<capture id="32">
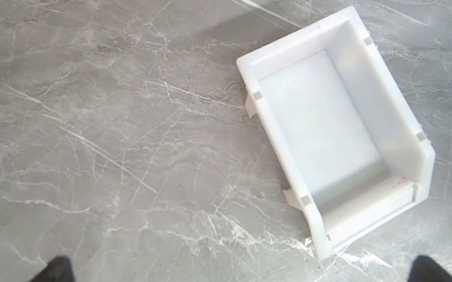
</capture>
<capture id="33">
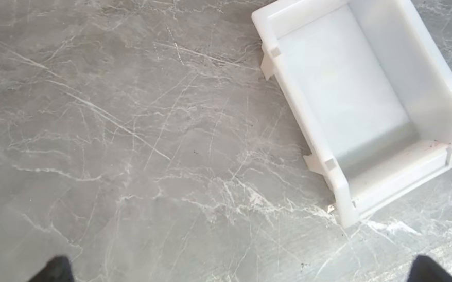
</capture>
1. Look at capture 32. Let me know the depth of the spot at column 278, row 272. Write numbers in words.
Thirty-five centimetres
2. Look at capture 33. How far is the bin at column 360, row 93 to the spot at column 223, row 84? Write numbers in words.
Thirteen centimetres
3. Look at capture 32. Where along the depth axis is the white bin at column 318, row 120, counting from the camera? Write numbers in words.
Thirty-six centimetres
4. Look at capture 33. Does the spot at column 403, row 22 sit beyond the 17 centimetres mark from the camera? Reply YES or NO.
YES
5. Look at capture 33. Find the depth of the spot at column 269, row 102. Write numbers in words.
Thirty-four centimetres
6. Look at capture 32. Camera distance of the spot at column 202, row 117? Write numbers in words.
Thirty-seven centimetres
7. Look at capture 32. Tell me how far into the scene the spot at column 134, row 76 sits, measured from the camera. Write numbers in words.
Thirty-seven centimetres
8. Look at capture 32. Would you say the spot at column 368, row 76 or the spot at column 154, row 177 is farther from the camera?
The spot at column 154, row 177
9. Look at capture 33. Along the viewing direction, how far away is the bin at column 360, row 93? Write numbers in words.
Thirty-three centimetres
